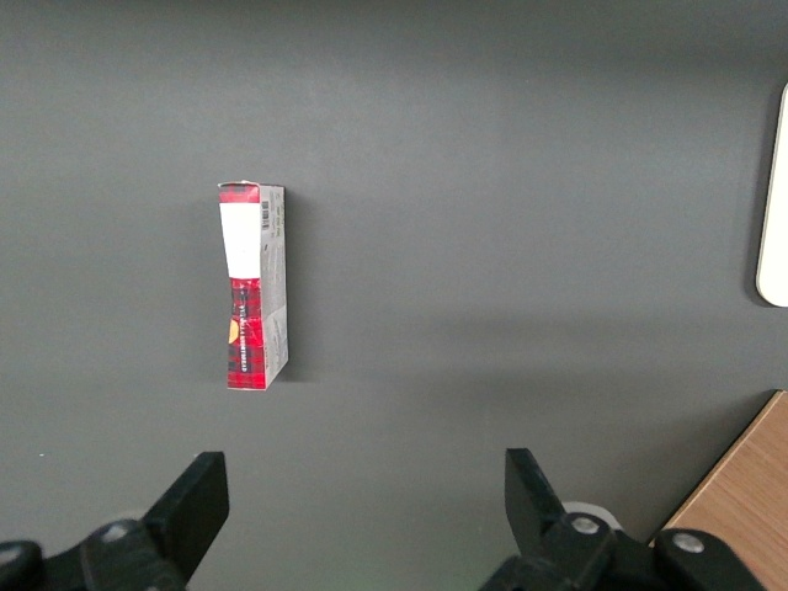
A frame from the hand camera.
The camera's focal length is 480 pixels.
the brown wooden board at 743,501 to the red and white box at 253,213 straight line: 62.9 cm
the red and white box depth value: 43.6 cm
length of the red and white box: 20.1 cm
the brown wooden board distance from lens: 55.2 cm
